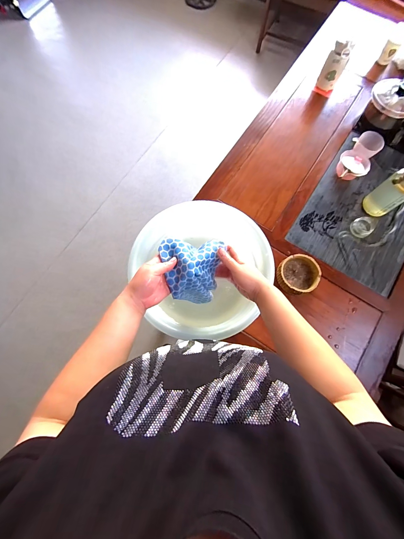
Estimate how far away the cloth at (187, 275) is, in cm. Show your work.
Opposite edges: (158, 248), (225, 248)
Physical size ≈ 15.4 cm
Size in the image = 225 - 158 = 67 px
Focal length ≈ 240 px
Depth = focal length * physical size / size in the image = 240 * 15.4 / 67 = 55.2 cm
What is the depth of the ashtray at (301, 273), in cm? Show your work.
Opposite edges: (276, 273), (321, 273)
Physical size ≈ 14.3 cm
Size in the image = 321 - 276 = 45 px
Depth = focal length * physical size / size in the image = 240 * 14.3 / 45 = 76.3 cm
